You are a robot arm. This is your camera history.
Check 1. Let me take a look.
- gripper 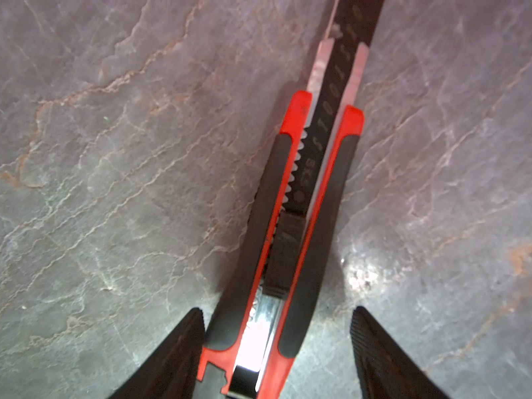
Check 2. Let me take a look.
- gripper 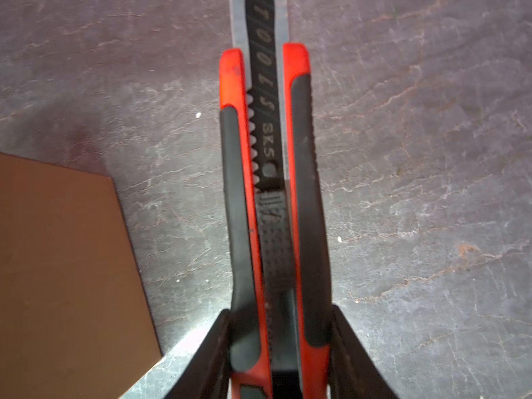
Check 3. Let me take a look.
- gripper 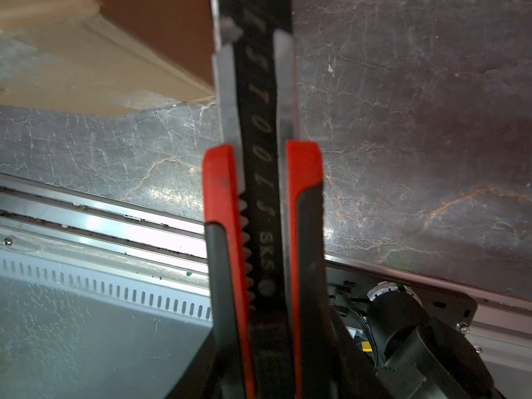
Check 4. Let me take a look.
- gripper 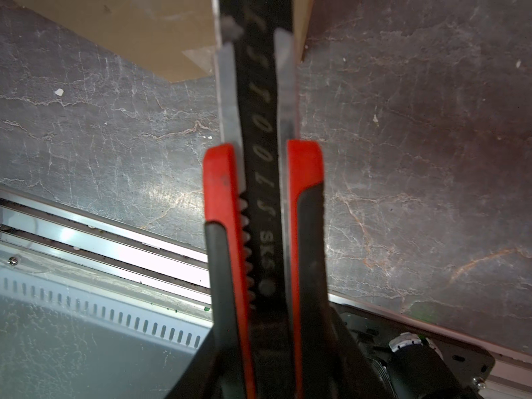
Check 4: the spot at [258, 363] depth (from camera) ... 63 millimeters
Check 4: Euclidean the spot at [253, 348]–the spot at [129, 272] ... 272 millimeters
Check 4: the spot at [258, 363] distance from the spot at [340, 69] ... 233 millimeters
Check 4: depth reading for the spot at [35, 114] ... 243 millimeters
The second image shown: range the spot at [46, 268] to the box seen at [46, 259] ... 8 millimeters
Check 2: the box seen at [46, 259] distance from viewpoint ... 209 millimeters
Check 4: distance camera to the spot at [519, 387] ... 278 millimeters
